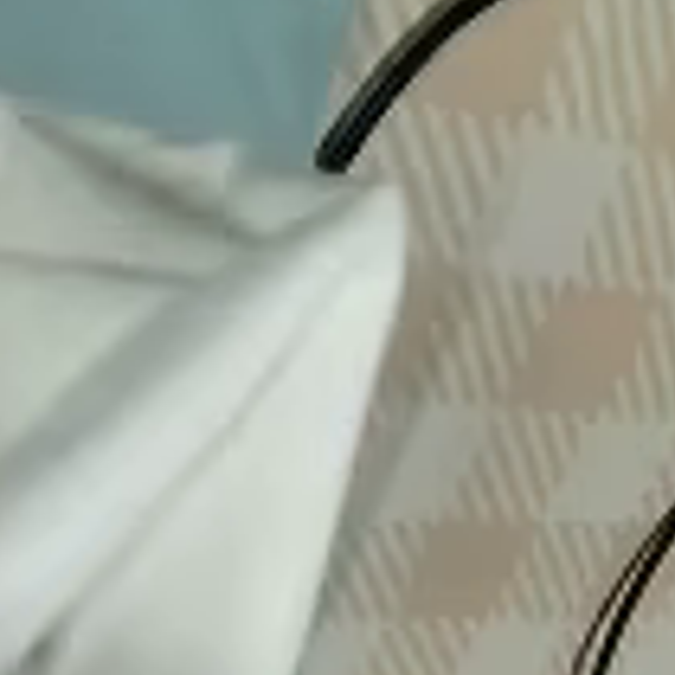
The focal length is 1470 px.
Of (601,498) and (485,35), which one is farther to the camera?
(601,498)

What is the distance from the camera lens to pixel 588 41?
0.38 meters

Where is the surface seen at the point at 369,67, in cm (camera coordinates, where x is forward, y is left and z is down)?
(33.9, -0.6, -5.9)

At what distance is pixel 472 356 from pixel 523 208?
0.135ft

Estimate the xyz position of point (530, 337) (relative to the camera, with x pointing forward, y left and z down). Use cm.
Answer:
(41.1, -5.1, 0.1)

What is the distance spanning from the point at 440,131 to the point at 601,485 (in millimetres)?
146

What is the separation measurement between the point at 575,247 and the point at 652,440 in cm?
8.5

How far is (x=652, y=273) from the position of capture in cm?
42.5

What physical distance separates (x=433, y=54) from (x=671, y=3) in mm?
71

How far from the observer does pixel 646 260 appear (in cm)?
42.2

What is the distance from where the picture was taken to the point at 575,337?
0.42m

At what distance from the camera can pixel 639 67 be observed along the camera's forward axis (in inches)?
15.27

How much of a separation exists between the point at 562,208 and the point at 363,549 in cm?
10.5

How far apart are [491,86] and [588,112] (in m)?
0.03

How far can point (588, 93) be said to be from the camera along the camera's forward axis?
0.38 meters

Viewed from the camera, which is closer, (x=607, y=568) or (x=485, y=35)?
(x=485, y=35)

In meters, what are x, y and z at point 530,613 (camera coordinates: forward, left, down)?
(0.469, -0.060, 0.087)

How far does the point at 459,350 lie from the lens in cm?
39.8

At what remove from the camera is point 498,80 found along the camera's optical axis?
364mm

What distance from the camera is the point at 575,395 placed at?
0.43 metres
